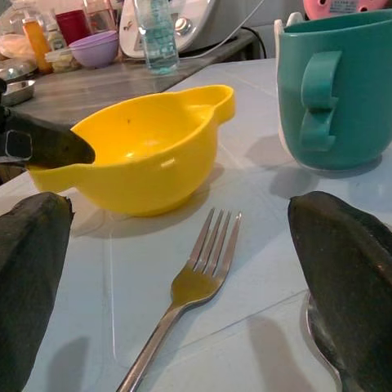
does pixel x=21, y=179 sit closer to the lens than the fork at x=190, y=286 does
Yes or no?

No

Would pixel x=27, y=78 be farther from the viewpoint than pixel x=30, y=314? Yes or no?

Yes

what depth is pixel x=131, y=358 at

About 138 mm

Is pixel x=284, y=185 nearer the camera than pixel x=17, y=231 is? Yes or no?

No

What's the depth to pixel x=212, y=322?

About 148 mm

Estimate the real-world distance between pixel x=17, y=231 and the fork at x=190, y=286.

About 108 mm

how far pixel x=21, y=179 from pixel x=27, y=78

About 837 mm

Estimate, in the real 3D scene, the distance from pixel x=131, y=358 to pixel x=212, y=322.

About 38 mm

